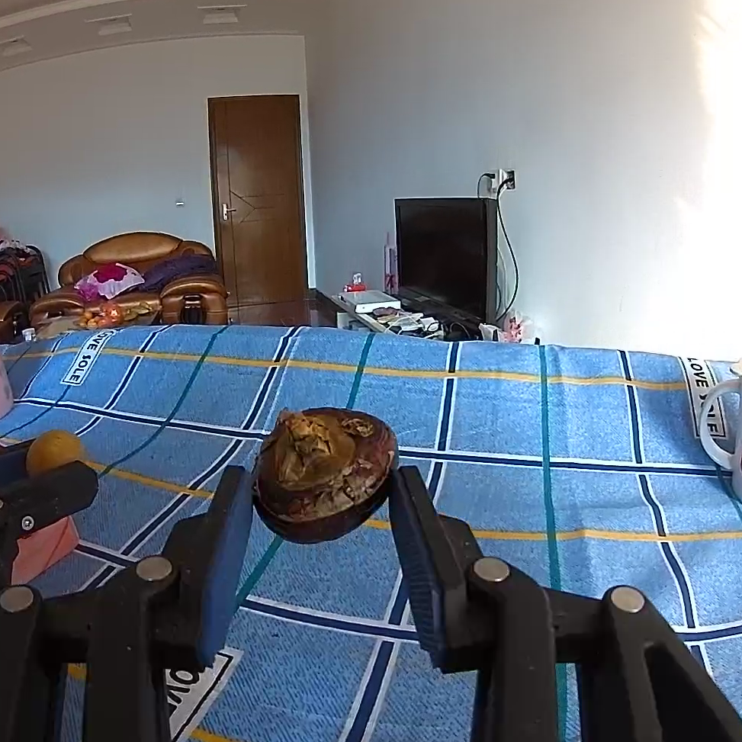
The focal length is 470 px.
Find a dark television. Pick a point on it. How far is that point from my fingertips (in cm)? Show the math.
Where the fingertips would meet: at (321, 487), depth ≈ 12.9 cm
Dark television: at (445, 237), depth ≈ 173.4 cm
Ahead = object depth - fingertip depth = 173.4 - 12.9 = 160.5 cm
Right of the fingertips ≈ 49.8 cm
Down from the fingertips ≈ -50.5 cm
Total distance = √(ahead² + right² + down²) = √(160.5² + 49.8² + (-50.5)²) = 175.5 cm
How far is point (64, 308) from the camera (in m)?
3.115
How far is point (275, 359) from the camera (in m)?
0.429
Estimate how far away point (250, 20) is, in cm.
341.0
